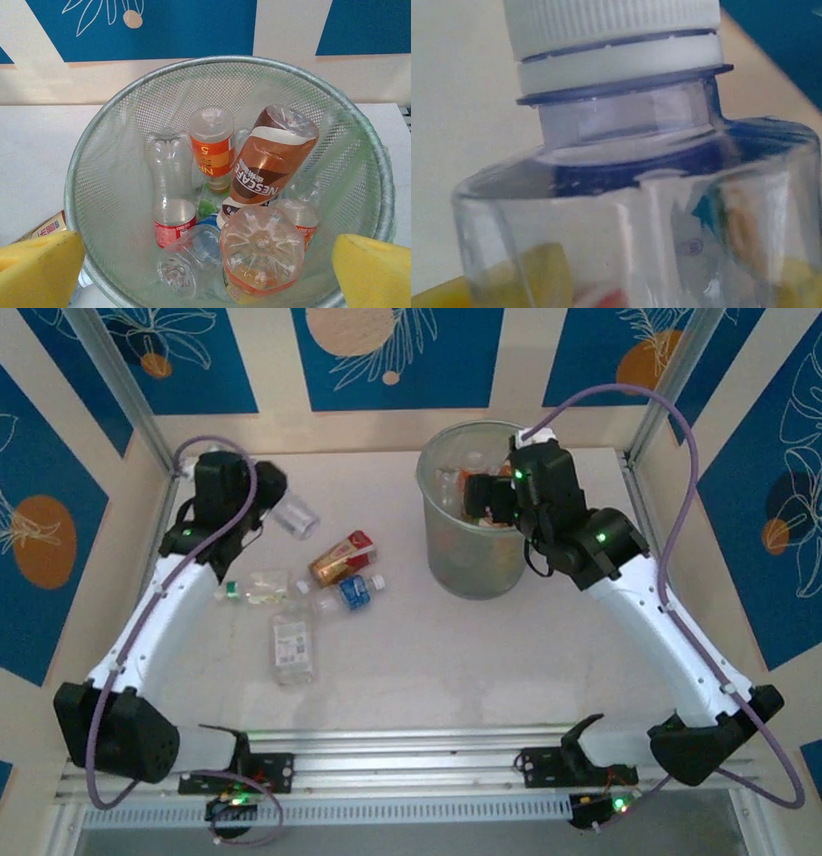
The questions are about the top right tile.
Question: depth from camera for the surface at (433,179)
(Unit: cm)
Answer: 35.2 cm

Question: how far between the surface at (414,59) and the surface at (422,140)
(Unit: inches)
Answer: 2.9 in

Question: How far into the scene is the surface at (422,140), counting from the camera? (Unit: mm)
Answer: 355 mm

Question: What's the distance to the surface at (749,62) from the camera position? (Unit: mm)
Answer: 481 mm

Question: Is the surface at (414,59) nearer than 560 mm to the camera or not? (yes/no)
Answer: yes

